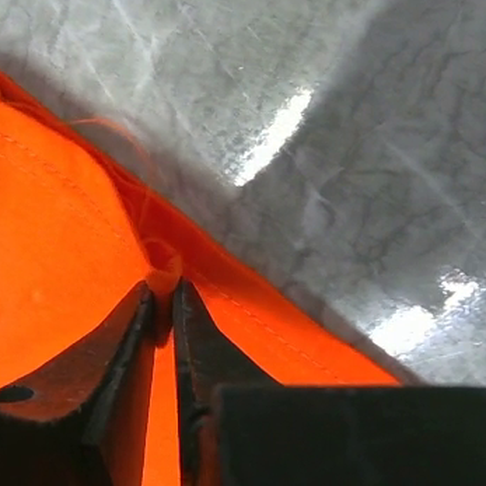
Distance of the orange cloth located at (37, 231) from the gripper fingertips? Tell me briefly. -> roughly 2.0 inches
